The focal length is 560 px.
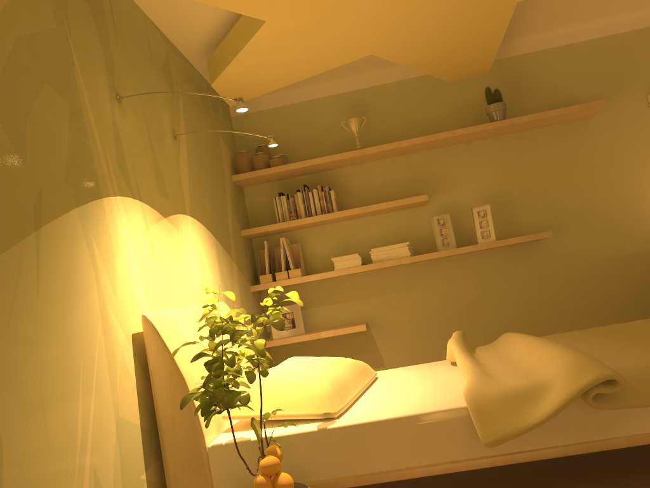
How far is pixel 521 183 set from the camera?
4088 millimetres

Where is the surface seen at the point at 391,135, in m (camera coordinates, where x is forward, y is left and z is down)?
(4.21, -0.50, -0.81)

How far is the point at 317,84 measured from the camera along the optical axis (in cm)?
429

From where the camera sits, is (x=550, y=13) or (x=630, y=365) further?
(x=550, y=13)

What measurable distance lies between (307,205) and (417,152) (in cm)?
93

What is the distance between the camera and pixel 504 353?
259cm

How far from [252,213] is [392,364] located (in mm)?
1538

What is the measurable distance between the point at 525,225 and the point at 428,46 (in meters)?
1.53

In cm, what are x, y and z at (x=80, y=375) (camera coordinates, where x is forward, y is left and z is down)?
(170, 74, 40)

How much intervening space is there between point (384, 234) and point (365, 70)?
123 centimetres

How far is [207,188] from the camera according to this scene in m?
3.37

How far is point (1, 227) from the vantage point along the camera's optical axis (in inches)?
57.8

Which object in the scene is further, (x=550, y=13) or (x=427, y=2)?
(x=550, y=13)

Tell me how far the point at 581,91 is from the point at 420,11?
1.85 m

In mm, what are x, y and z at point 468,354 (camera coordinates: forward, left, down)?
(2480, -630, 485)

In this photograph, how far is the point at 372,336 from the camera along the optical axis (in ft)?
13.6

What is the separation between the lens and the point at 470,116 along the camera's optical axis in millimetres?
4158

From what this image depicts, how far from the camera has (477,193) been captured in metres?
4.12

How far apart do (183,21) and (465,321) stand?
2.71m

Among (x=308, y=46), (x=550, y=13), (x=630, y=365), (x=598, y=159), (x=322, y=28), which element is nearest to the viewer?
(x=630, y=365)

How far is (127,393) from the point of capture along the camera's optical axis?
196 centimetres

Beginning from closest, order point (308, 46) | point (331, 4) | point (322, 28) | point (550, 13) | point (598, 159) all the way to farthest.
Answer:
point (331, 4)
point (322, 28)
point (308, 46)
point (550, 13)
point (598, 159)

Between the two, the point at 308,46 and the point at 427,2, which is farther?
the point at 308,46
